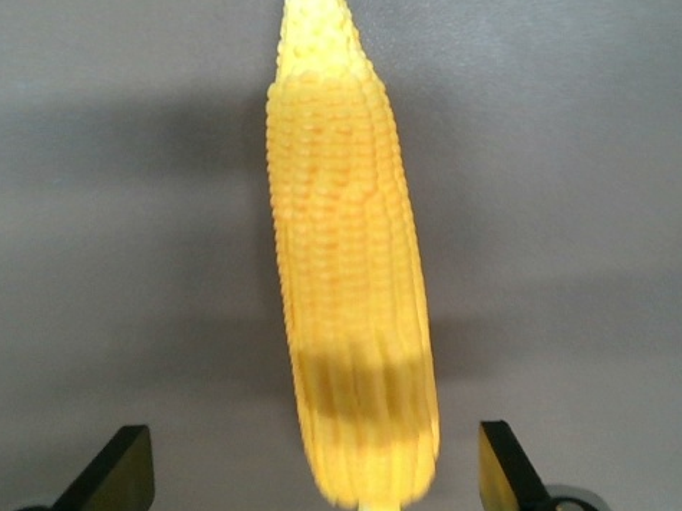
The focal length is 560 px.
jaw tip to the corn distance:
2.1 inches.
